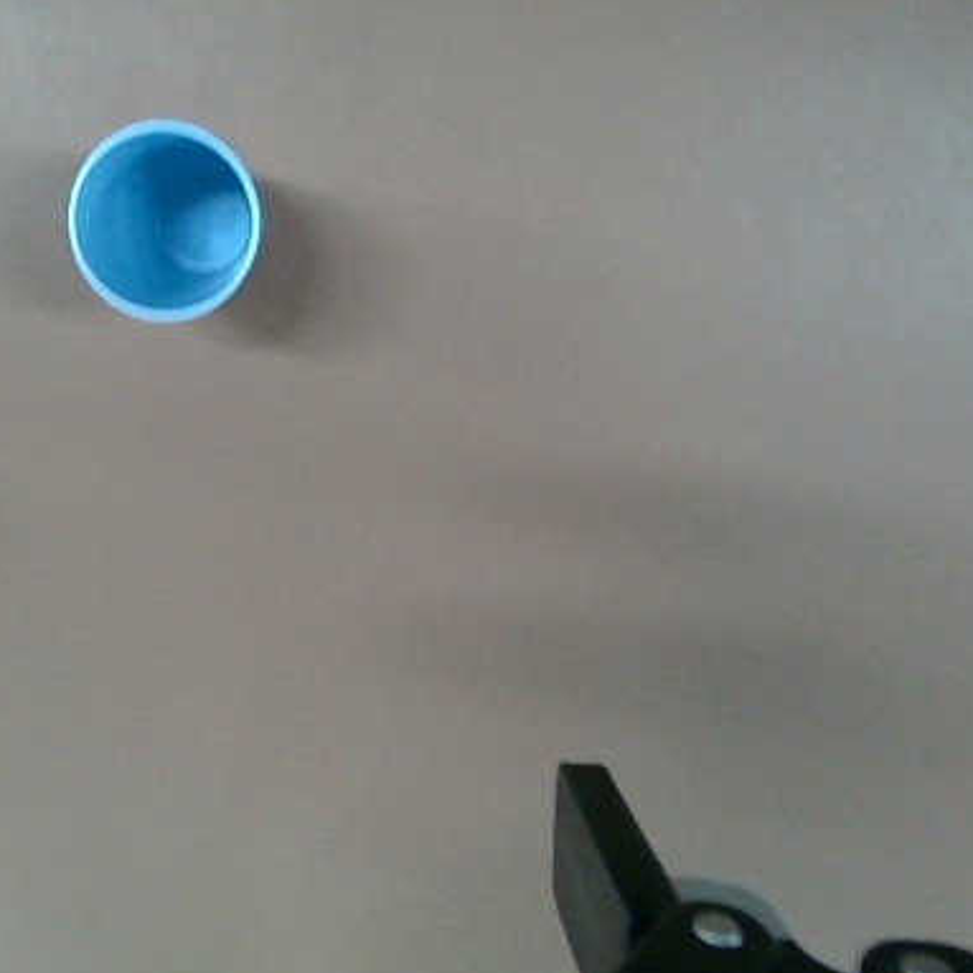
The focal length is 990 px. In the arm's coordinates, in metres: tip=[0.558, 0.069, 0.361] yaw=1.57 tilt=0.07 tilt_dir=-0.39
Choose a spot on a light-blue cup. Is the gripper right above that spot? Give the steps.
Light-blue cup: pixel (163, 199)
Spot straight below the gripper: (331, 418)
Error right in the picture: about -0.081 m
Error up in the picture: about 0.113 m
Picture right, in the arm's axes = (cos(yaw), sin(yaw)) = (cos(1.57), sin(1.57)) = (0.001, 1.000)
Picture up, in the arm's axes = (-sin(yaw), cos(yaw)) = (-1.000, 0.001)
Move = error right * picture right + error up * picture up = -0.081 * (0.001, 1.000) + 0.113 * (-1.000, 0.001) = (-0.113, -0.081) m
Goal = tip + move = (0.558, 0.069) + (-0.113, -0.081) = (0.445, -0.012) m
Length of the move = sqrt((-0.113)^2 + (-0.081)^2) = 0.139 m
Lined up (within 0.02 m)? 0.139 >= 0.02, so no
